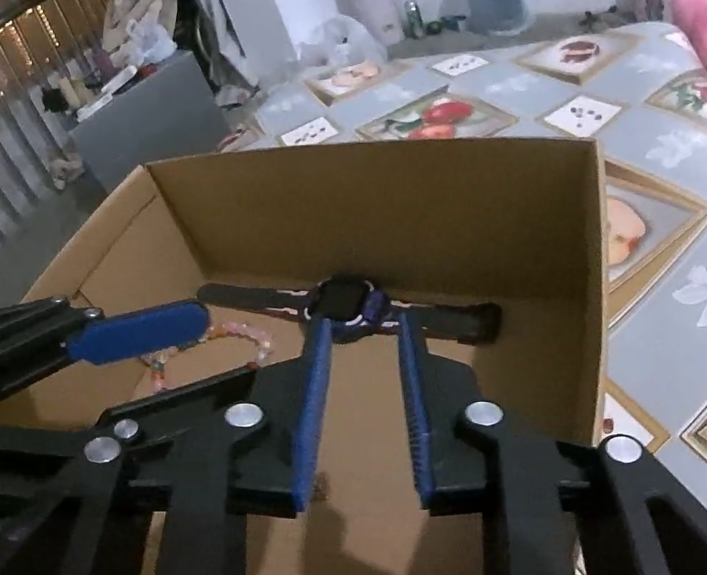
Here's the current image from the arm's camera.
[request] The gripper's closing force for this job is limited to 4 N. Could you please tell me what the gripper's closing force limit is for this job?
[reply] The closing force limit is 4 N.
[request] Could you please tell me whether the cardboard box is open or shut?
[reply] The cardboard box is open at the top.
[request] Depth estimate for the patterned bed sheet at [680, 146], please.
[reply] Roughly 26.7 cm
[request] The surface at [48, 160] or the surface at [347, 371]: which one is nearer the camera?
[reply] The surface at [347, 371]
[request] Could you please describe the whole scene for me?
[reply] A cardboard box holding a dark watch and a beaded bracelet sits in front of black gripper jaws with blue pads. Behind and beside the box is a light blue-grey patterned cloth with fruit pictures on it. A grey block-like object with assorted items on top and some railings are in the background on the left.
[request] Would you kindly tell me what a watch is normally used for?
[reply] A watch is normally worn on the wrist to tell the time.
